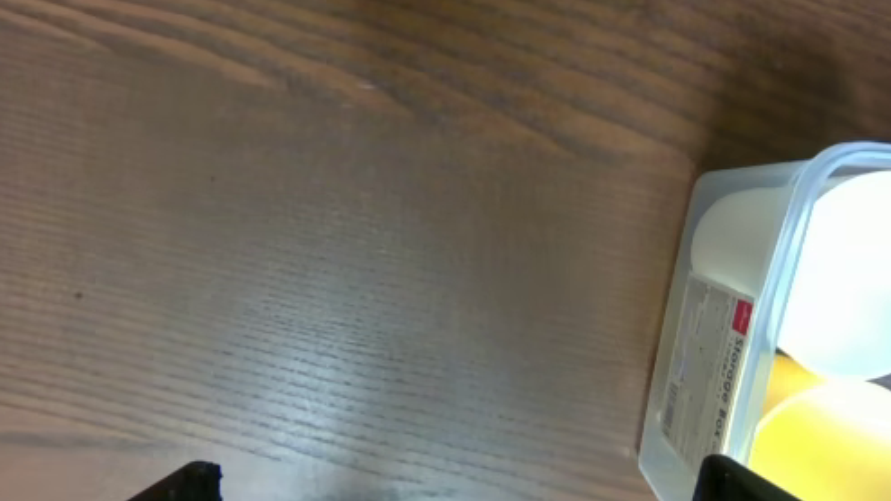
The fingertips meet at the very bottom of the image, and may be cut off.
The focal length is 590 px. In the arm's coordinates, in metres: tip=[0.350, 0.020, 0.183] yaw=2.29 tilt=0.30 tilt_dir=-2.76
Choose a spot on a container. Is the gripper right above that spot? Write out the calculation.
Container: pixel (727, 323)
Where the gripper would land: (404, 281)
Gap right in the picture ≈ 0.125 m
Gap up in the picture ≈ -0.006 m
Picture right, in the arm's axes = (cos(yaw), sin(yaw)) = (cos(2.29), sin(2.29)) = (-0.659, 0.752)
Picture up, in the arm's axes = (-sin(yaw), cos(yaw)) = (-0.752, -0.659)
Move = gap right × picture right + gap up × picture up = 0.125 × (-0.659, 0.752) + (-0.006) × (-0.752, -0.659) = (-0.078, 0.098) m
Goal = tip + move = (0.350, 0.020) + (-0.078, 0.098) = (0.272, 0.118) m
Distance to move = √((-0.078)² + 0.098²) = 0.125 m
Lined up (within 0.02 m)? 0.125 ≥ 0.02, so no
